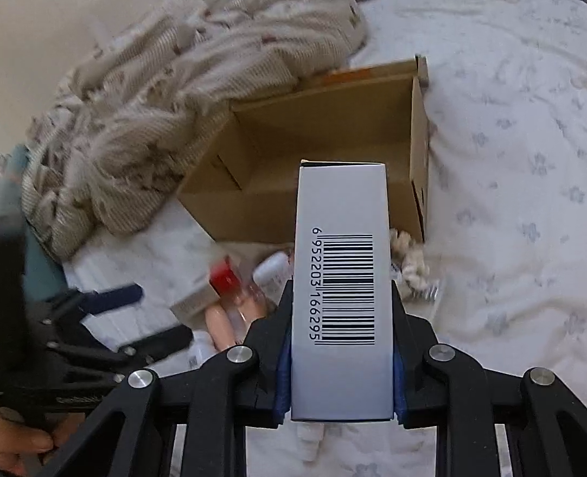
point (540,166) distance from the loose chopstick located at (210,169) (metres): no loose chopstick in view
estimated depth of the barcode (metres): 0.092
point (470,444) z distance from camera (metres): 0.046
Euclidean distance point (104,241) to point (389,385) (metres): 0.635
flowered sheet (x, y): (555,194)
